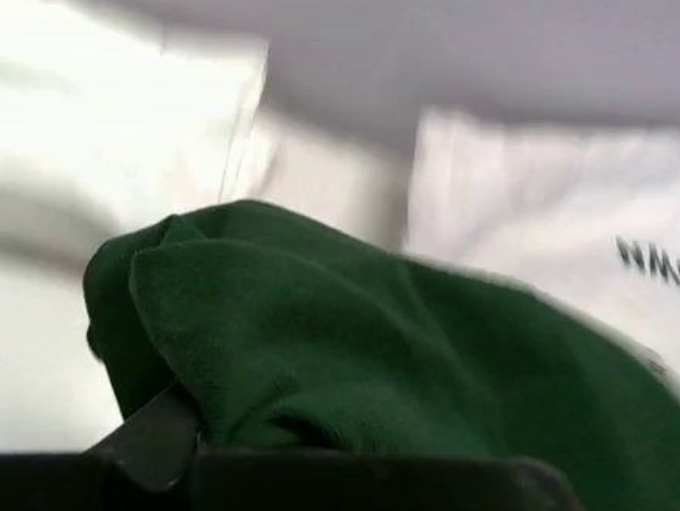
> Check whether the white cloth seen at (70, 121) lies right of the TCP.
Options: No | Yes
No
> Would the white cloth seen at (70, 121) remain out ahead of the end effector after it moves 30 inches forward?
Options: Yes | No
No
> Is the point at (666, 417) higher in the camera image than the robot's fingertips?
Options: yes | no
no
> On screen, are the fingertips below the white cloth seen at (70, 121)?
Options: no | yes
yes
